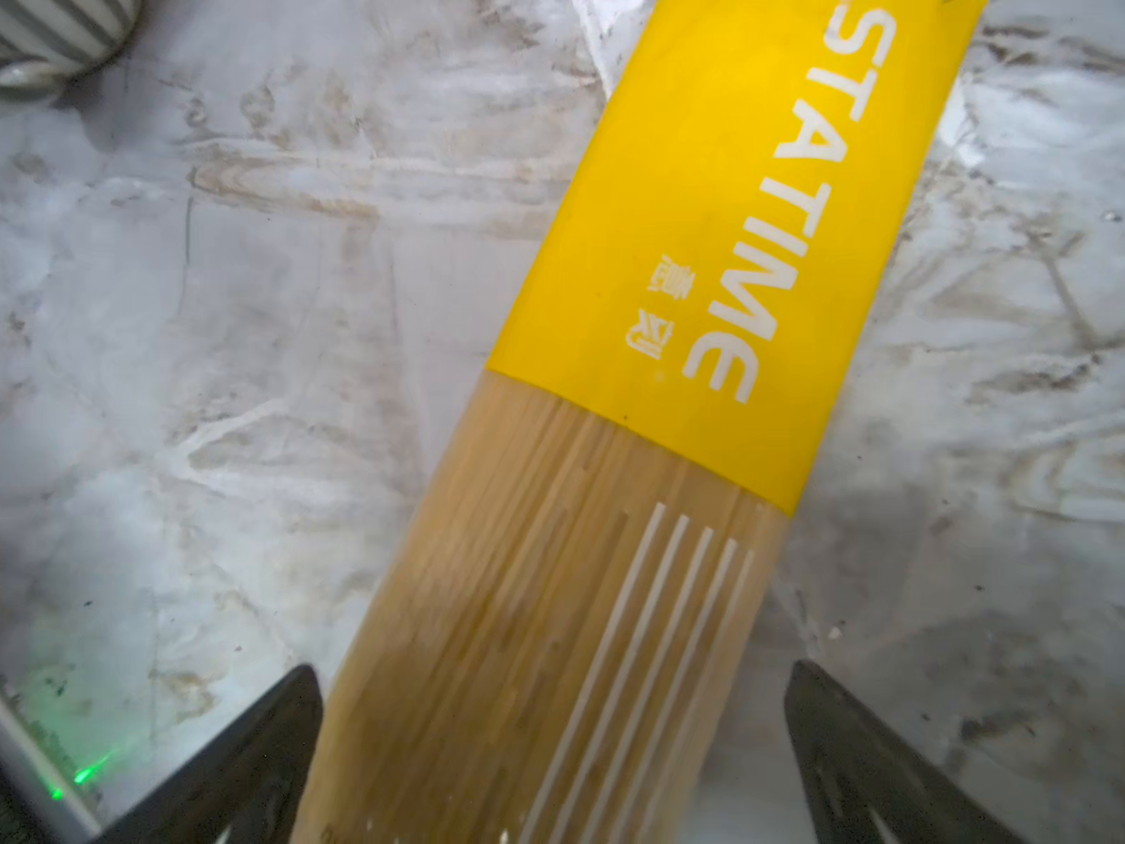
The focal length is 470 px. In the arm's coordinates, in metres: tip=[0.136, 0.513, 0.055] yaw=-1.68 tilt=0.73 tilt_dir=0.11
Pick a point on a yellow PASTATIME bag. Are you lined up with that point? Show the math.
Yellow PASTATIME bag: pixel (693, 306)
Where the gripper would land if it went straight down: (552, 682)
Gap right in the image ~ 0.033 m
Gap up in the image ~ 0.075 m
Image right, in the arm's axes = (cos(yaw), sin(yaw)) = (cos(-1.68), sin(-1.68)) = (-0.109, -0.994)
Image up, in the arm's axes = (-sin(yaw), cos(yaw)) = (0.994, -0.109)
Move = gap right * image right + gap up * image up = 0.033 * (-0.109, -0.994) + 0.075 * (0.994, -0.109) = (0.071, -0.041) m
Target = tip + move = (0.136, 0.513) + (0.071, -0.041) = (0.207, 0.472) m
Distance to move = sqrt(0.071**2 + (-0.041)**2) = 0.082 m
Lined up (within 0.02 m)? 0.082 >= 0.02, so no
